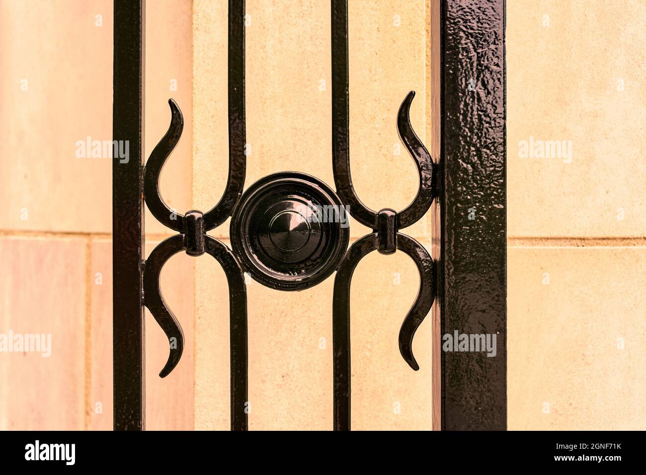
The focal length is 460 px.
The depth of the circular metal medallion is 35.1 centimeters.
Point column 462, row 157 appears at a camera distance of 36.4 centimeters.
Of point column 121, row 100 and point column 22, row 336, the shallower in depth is point column 121, row 100.
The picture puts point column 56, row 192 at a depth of 50.5 centimeters.
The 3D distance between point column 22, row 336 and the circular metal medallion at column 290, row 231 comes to 31.8 centimeters.
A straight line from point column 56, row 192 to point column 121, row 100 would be 19.6 centimeters long.
